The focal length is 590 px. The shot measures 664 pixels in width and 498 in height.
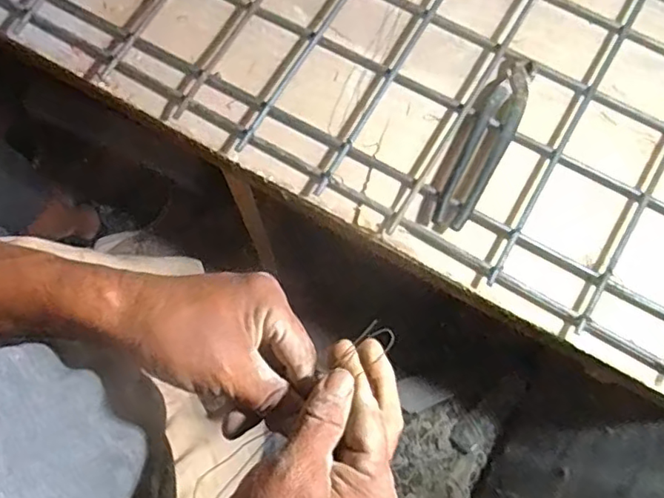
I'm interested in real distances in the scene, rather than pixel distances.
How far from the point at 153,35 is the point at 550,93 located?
503 mm

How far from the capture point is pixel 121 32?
2.421ft

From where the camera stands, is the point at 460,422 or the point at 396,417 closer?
the point at 396,417

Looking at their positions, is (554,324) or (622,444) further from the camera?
(622,444)

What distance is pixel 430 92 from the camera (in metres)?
0.724

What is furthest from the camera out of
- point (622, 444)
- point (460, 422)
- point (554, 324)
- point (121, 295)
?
point (460, 422)

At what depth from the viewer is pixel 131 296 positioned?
12.34 inches

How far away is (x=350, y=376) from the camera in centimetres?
32.1

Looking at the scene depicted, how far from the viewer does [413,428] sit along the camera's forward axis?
50.97 inches

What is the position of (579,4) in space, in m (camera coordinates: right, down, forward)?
(0.315, -0.311, 0.750)

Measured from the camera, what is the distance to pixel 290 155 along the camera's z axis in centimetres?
70.7

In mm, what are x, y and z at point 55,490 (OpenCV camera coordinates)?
(-124, 109, 265)

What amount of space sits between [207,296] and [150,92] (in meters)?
0.488

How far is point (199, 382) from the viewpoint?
1.025ft

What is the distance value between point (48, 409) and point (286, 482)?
0.115 meters

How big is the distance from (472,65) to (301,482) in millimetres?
604

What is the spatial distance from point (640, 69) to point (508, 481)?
0.722 meters

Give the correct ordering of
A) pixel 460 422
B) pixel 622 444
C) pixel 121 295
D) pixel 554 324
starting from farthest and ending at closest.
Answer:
pixel 460 422 → pixel 622 444 → pixel 554 324 → pixel 121 295

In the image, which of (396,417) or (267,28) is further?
(267,28)

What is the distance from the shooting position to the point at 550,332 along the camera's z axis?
2.245 feet

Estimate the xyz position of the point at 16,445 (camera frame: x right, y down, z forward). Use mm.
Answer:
(-132, 82, 245)

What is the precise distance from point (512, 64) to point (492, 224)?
19.8 cm

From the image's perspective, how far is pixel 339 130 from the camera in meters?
0.724
